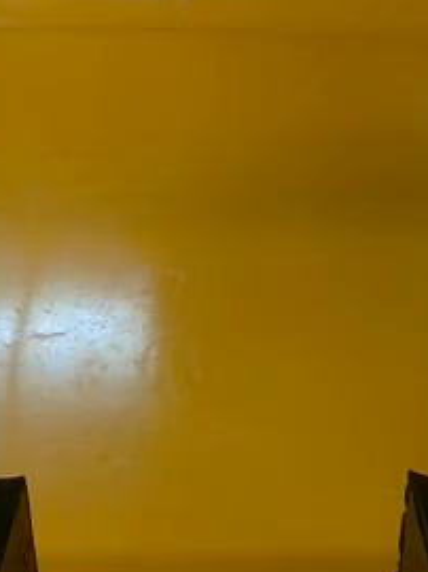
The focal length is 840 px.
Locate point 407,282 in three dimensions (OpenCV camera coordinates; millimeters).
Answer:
(63, -2, 277)

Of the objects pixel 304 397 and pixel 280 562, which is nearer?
pixel 304 397

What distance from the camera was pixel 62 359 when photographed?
0.289 metres

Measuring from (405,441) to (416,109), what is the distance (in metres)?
0.130

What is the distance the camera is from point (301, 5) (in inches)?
6.30

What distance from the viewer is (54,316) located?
0.917ft

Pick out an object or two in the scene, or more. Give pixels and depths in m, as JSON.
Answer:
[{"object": "yellow bin", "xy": [246, 149], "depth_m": 0.248}]

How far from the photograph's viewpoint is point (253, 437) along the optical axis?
31.1cm

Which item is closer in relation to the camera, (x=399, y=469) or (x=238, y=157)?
(x=238, y=157)

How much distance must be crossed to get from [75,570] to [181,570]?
40 millimetres

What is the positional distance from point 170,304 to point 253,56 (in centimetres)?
8.8

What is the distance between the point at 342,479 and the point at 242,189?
0.126m

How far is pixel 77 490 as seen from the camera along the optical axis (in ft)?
1.058

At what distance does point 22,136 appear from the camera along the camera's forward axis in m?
0.243

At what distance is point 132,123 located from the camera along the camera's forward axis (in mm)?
242

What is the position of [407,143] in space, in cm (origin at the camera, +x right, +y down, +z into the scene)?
(5.8, -4.3, 24.8)

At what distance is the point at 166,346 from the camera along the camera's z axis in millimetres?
288
